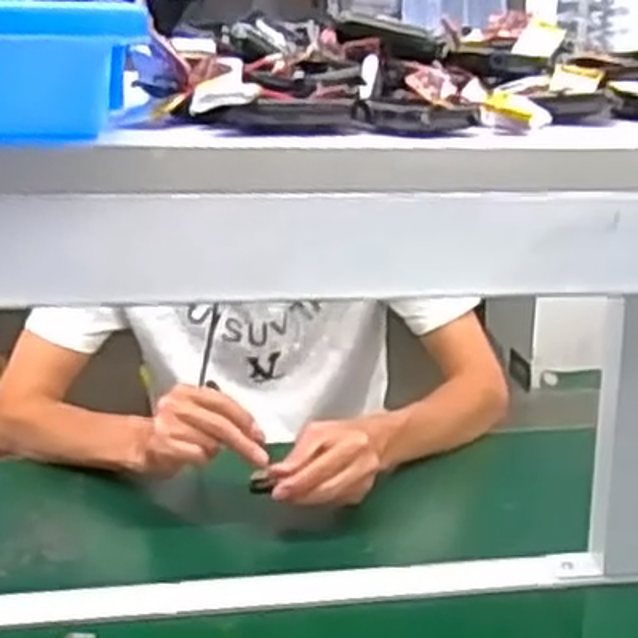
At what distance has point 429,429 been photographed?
42.18 inches

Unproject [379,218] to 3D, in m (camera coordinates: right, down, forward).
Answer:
(0.021, -0.035, 0.366)

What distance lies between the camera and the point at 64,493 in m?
1.082

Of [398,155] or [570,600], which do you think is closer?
[398,155]

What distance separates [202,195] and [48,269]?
62 mm

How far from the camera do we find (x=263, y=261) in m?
0.369

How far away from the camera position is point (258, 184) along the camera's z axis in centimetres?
36.1

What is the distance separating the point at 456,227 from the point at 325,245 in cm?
4.7

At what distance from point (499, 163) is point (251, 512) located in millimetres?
817

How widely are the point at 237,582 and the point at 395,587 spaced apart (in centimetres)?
13.2

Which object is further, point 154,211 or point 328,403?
point 328,403

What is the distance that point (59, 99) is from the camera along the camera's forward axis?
0.343 metres

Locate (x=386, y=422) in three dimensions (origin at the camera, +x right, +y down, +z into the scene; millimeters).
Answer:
(65, 99, 1011)

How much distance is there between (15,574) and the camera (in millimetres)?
891

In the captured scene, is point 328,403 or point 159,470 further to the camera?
point 328,403

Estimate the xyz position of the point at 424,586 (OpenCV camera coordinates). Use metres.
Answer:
(0.089, 0.224, 0.890)

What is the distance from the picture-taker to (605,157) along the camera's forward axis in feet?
1.326

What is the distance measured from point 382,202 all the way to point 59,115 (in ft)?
0.359

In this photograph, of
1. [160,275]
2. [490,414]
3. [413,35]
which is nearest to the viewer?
[160,275]

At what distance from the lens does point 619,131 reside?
40.7 cm

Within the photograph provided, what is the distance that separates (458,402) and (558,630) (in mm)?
264

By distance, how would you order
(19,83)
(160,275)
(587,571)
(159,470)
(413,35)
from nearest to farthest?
(19,83) → (160,275) → (413,35) → (587,571) → (159,470)

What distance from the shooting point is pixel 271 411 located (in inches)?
48.70
